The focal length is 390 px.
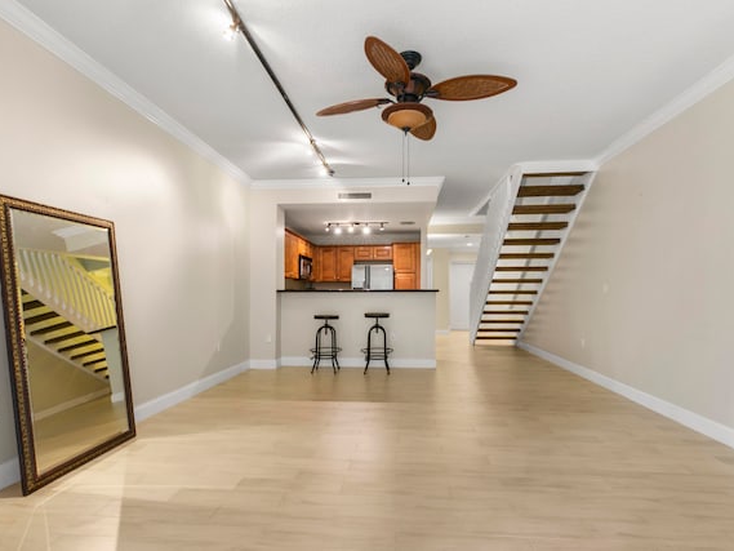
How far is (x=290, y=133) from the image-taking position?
3.95 metres

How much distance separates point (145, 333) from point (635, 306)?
4.69m

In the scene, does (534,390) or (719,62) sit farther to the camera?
(534,390)

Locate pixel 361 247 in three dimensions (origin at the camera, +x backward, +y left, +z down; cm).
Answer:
(-885, 12, -65)

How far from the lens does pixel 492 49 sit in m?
2.63

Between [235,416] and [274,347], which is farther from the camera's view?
[274,347]

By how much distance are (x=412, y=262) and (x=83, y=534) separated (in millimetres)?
7488

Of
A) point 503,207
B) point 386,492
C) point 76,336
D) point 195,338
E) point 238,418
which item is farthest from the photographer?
point 503,207

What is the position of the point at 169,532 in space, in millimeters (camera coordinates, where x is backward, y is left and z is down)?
(-1770, 909, 1181)

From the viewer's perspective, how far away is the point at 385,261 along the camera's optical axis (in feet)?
29.1

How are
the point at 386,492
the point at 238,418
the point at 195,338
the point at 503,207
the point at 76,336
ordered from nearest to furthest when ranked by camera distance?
the point at 386,492 < the point at 76,336 < the point at 238,418 < the point at 195,338 < the point at 503,207

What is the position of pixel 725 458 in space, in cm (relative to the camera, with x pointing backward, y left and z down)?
(-260, -239, 122)

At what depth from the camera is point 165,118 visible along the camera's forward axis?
3567 millimetres

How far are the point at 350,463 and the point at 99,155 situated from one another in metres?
2.85

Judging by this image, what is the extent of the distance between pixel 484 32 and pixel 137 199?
2.95 m

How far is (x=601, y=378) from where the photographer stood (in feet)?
15.1

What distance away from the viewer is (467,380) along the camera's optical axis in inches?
195

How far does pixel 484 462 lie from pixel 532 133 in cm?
320

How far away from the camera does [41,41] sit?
2.40 metres

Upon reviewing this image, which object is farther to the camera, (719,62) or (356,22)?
(719,62)

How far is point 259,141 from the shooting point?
13.6ft

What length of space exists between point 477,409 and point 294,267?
449 cm

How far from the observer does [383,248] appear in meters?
8.82
